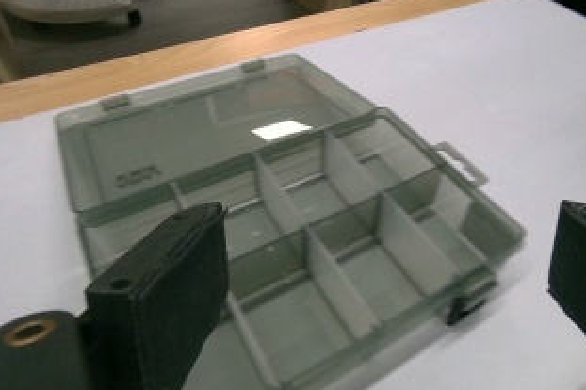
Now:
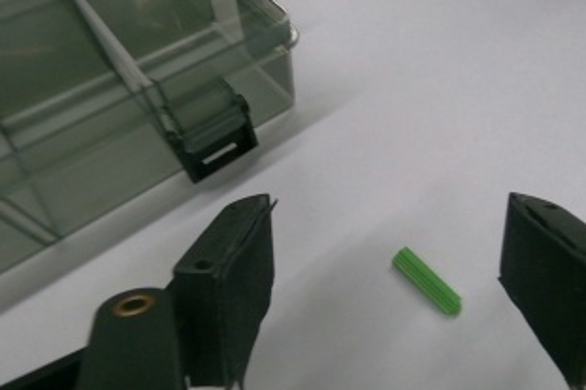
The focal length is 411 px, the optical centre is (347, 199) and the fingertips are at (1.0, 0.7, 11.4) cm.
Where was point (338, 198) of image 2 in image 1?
[539, 345]
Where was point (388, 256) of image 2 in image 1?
out of view
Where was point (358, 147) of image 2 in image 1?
[545, 309]
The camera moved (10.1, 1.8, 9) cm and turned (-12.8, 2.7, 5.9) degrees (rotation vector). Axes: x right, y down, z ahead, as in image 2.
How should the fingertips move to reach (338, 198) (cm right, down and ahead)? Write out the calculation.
Match in image 1: (539, 345)
Lens distortion: small
Corrected for the turn = (539, 345) rotated by (12.8, -2.7, -5.9) degrees = (516, 228)
Parallax in x = 516 − 338 = 178 px
Pixels from centre = 516 − 347 = 169 px
Depth = (focal length × move right − pixels from centre × move ahead) / parallax = (411 × 10.1 − 169 × 9) / 178 = (4151.1 − 1521) / 178 = 2630.1 / 178 = 14.8 cm
Right of the camera = (x − centre x) × depth / focal length = (338 − 347) × 14.8 / 411 = -0.3 cm
Down from the camera = (y − centre y) × depth / focal length = (198 − 199) × 14.8 / 411 = 0.0 cm
Offset = (right, down, depth) − fingertips = (-0.3, 0.0, 14.8) − (1.0, 0.7, 11.4) = (-1.3, -0.7, 3.4) cm
Would closing now pinch that exact spot? no
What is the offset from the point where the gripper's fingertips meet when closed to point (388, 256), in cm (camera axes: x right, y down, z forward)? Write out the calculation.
Match in image 1: out of view, so can't triangulate
Estimated depth ≈ 13.5 cm
Right of the camera = (x − centre x) × depth / focal length = (388 − 347) × 13.5 / 411 = 1.3 cm
Down from the camera = (y − centre y) × depth / focal length = (256 − 199) × 13.5 / 411 = 1.9 cm
Offset = (right, down, depth) − fingertips = (1.3, 1.9, 13.5) − (1.0, 0.7, 11.4) = (0.3, 1.2, 2.1) cm
Would closing now pinch that exact spot? no
